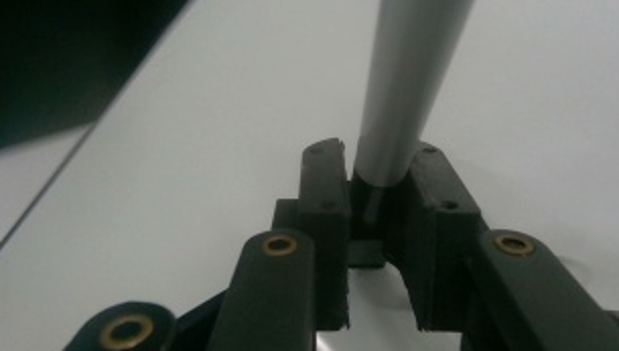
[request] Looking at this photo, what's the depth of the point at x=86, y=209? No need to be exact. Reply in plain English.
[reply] Seen from the camera, the point at x=86, y=209 lies at a depth of 19 cm.
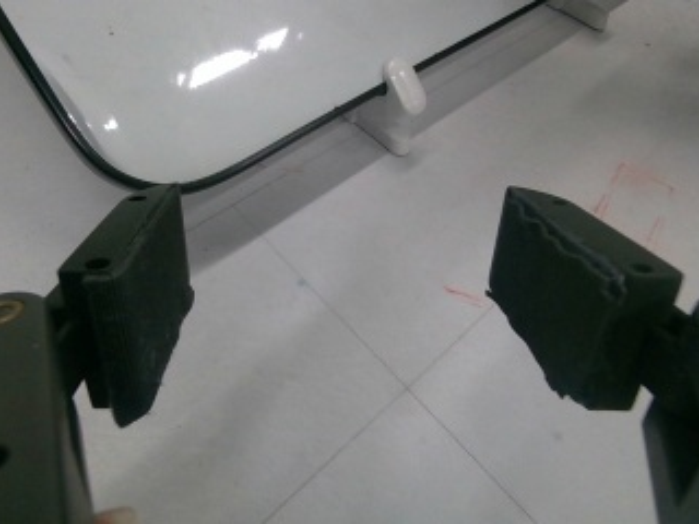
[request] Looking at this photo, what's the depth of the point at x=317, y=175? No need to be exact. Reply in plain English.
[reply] Seen from the camera, the point at x=317, y=175 lies at a depth of 19 cm.
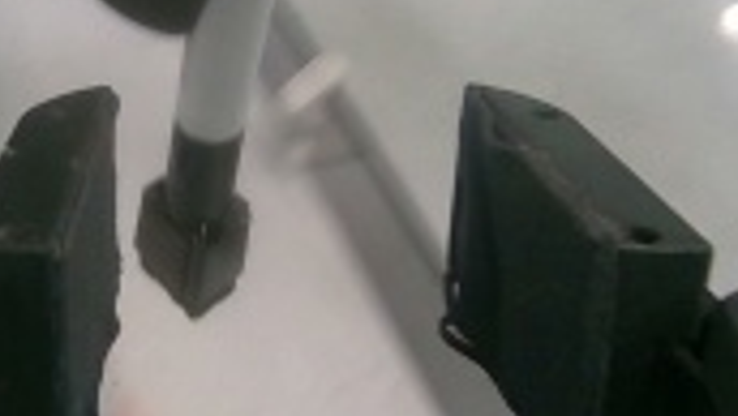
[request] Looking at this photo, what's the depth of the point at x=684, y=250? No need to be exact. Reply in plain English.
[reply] Seen from the camera, the point at x=684, y=250 lies at a depth of 8 cm.
